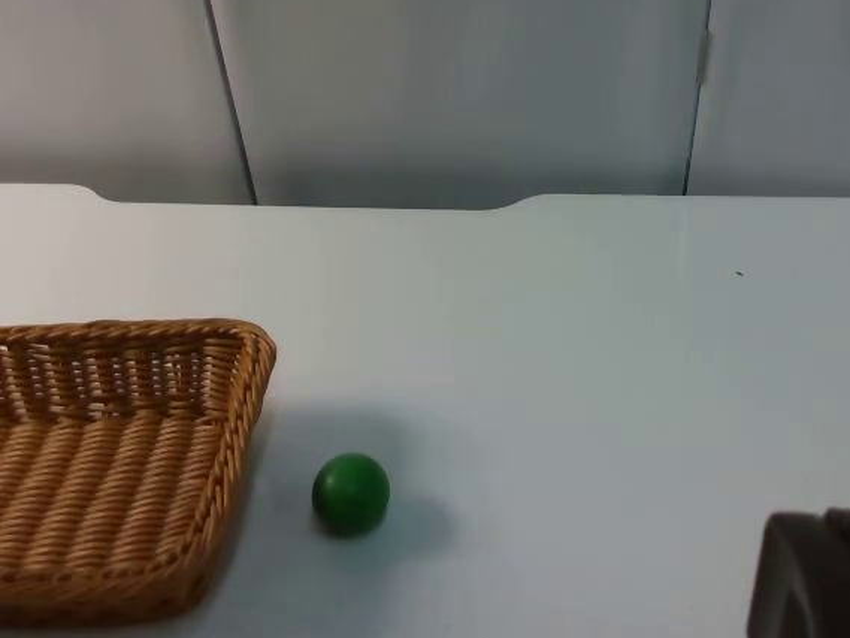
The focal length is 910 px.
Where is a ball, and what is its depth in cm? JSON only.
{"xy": [351, 492], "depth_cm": 50.1}
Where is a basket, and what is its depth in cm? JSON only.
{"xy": [120, 453], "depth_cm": 55.2}
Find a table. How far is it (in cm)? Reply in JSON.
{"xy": [628, 363], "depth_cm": 62.2}
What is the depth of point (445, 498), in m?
0.53
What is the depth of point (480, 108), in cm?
79.8
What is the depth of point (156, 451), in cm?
55.1
